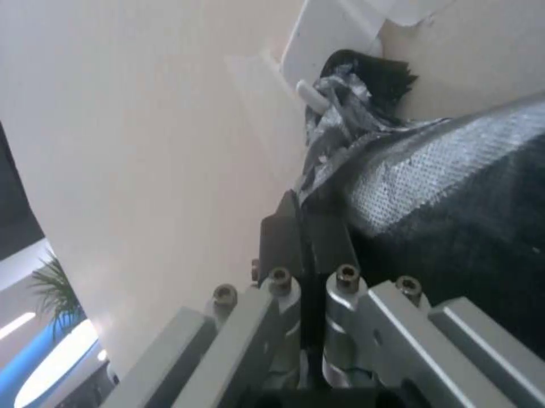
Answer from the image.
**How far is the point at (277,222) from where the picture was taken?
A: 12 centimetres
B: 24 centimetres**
A: 12 centimetres

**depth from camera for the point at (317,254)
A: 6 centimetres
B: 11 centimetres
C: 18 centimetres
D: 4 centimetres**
B: 11 centimetres

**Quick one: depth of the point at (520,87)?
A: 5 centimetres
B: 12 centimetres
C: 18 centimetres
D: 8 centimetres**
B: 12 centimetres

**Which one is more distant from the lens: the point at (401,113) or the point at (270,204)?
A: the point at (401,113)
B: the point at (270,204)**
B: the point at (270,204)

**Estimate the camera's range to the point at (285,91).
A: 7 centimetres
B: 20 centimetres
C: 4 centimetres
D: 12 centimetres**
B: 20 centimetres

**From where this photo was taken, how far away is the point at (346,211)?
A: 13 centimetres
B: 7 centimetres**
A: 13 centimetres

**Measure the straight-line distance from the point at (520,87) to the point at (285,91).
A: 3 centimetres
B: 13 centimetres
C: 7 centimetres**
B: 13 centimetres

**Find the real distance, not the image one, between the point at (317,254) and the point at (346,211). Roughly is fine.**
3 centimetres

